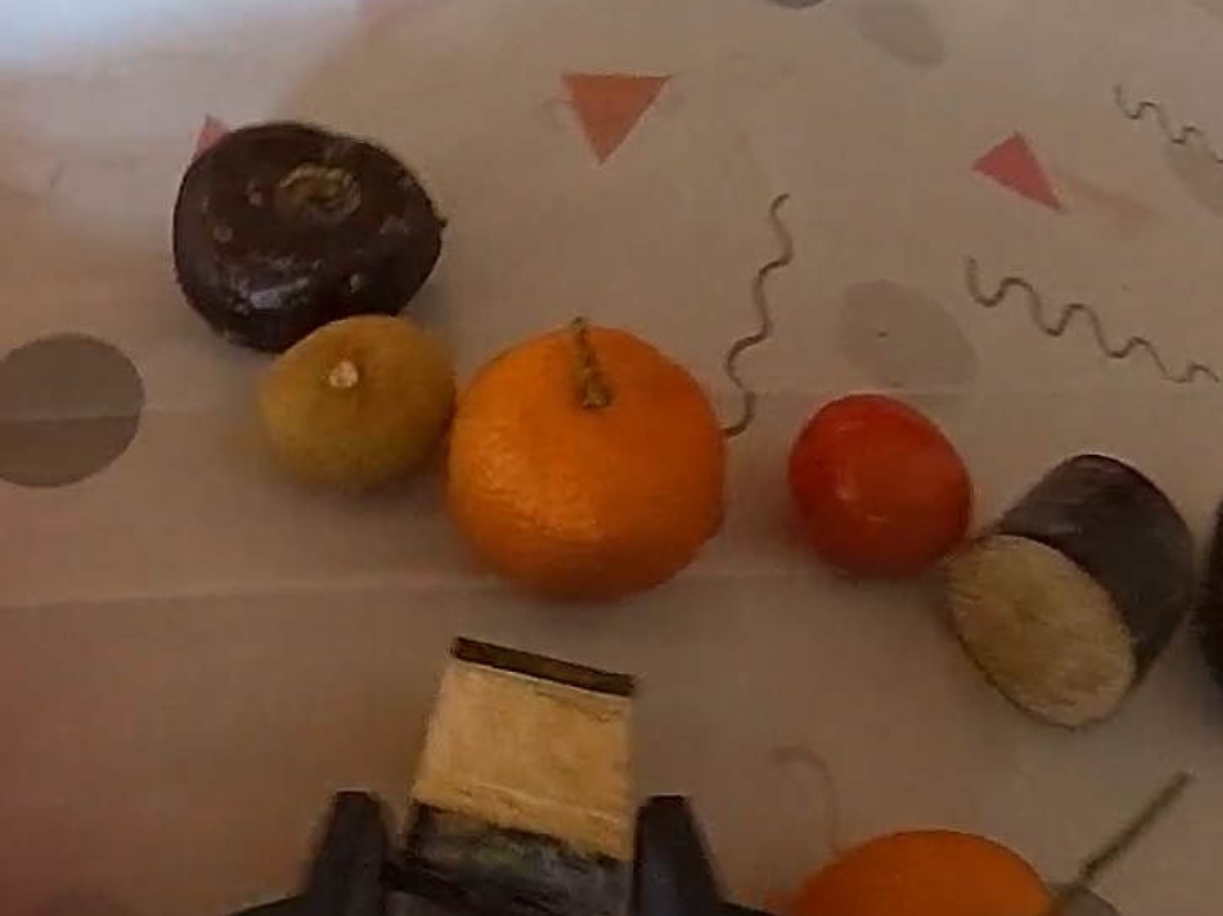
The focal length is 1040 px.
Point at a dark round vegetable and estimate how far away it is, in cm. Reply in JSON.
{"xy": [304, 234], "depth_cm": 15.8}
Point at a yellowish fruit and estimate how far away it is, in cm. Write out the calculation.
Pixel: (357, 403)
Endpoints: (263, 434), (455, 376)
Apparent size = √((455 − 263)² + (434 − 376)²) = 201 px
Actual size ≈ 2.9 cm
Distance from the camera = focal length × actual size / apparent size = 1040 × 2.9 / 201 = 15.0 cm
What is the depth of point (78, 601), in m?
0.15
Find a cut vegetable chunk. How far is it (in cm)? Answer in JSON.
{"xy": [518, 804], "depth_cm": 11.2}
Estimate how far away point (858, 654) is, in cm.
15.7
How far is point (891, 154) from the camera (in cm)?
21.8
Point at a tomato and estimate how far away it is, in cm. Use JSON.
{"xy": [880, 487], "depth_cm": 15.0}
